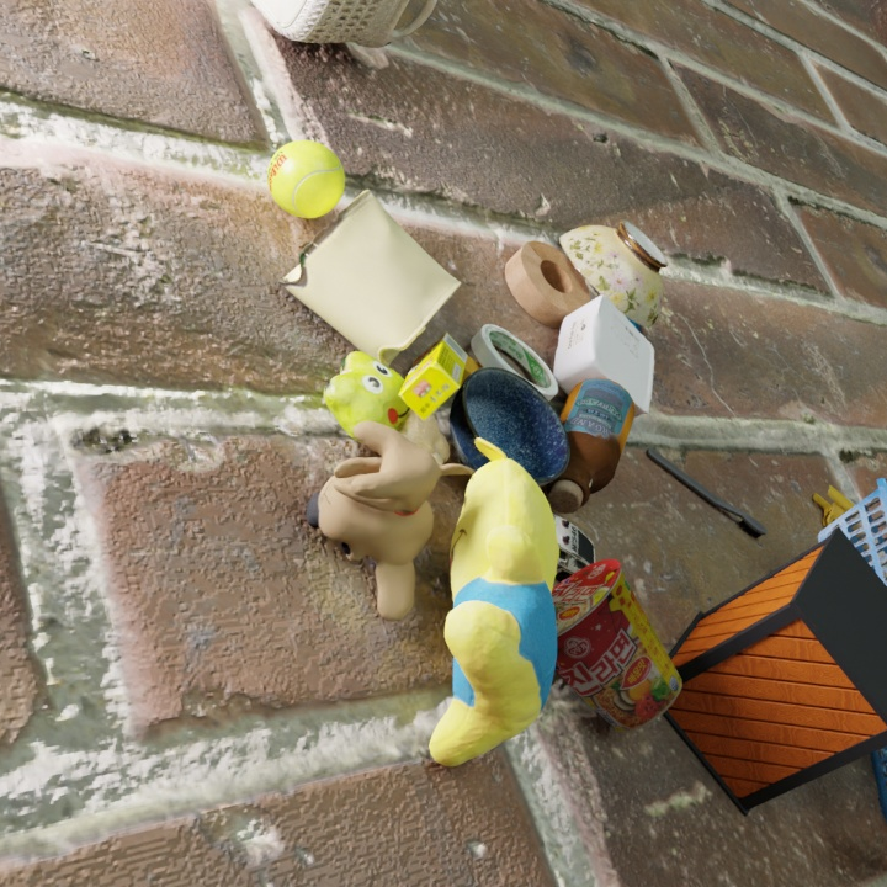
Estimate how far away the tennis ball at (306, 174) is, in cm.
97.4
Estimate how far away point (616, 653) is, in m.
0.844
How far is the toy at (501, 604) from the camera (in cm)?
81.4
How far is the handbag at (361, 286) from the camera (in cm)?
95.0
